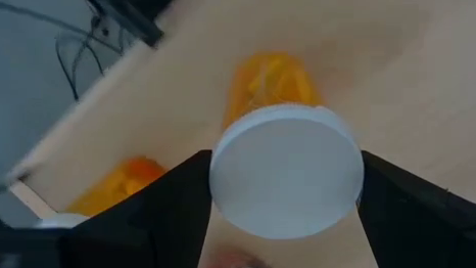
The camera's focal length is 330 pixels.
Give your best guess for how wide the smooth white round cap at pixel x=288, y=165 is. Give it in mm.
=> 43 mm.
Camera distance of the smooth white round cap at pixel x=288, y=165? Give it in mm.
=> 91 mm.
